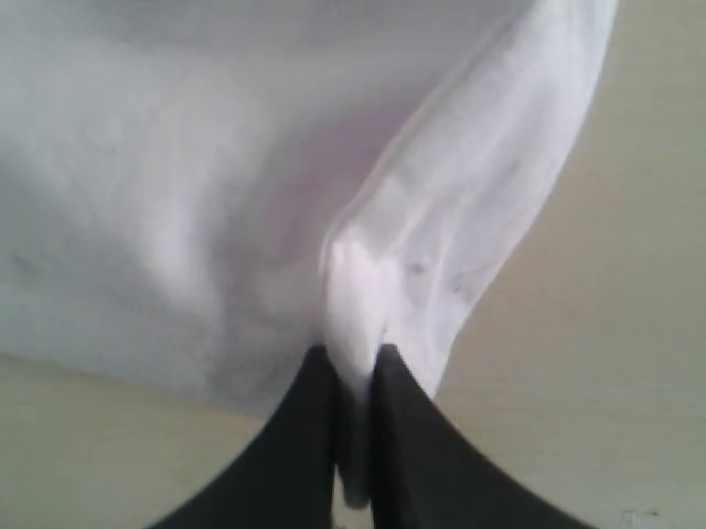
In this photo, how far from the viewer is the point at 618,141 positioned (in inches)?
5.34

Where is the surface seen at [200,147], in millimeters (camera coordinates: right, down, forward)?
(-38, -24, 137)

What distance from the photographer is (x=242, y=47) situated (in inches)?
5.06

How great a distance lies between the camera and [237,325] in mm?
153

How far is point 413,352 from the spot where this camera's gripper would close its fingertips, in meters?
0.033

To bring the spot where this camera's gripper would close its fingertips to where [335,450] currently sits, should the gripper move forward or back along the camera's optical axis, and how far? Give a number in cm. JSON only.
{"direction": "back", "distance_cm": 4.3}

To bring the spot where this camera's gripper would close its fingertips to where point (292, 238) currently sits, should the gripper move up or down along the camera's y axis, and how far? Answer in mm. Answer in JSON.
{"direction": "up", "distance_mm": 34}

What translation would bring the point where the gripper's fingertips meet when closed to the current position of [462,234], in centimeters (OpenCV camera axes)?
(2.7, -3.6, 2.0)

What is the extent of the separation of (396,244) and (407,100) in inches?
1.39

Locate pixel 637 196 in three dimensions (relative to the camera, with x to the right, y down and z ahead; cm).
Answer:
(7.3, -1.2, 14.1)

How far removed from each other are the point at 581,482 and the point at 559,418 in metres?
0.028

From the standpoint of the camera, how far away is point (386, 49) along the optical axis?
127 mm

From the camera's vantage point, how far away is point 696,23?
0.407 ft

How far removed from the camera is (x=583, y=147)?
13.7cm

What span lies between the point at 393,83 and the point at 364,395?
0.073 metres

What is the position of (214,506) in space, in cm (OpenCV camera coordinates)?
(-1.6, 3.1, 6.3)

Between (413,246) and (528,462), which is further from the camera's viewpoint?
(528,462)

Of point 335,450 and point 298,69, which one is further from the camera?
point 298,69

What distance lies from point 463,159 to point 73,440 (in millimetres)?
151

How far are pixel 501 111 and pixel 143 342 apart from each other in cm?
11.5

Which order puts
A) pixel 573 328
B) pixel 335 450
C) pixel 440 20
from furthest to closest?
pixel 573 328, pixel 440 20, pixel 335 450

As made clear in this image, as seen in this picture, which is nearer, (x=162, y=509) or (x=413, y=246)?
(x=413, y=246)

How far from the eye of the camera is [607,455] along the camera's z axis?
175 millimetres

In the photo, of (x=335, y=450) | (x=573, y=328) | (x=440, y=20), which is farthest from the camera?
(x=573, y=328)

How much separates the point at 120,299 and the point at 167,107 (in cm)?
5.5

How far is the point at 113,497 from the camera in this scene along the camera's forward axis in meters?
0.187

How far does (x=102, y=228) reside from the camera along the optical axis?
14.2 centimetres
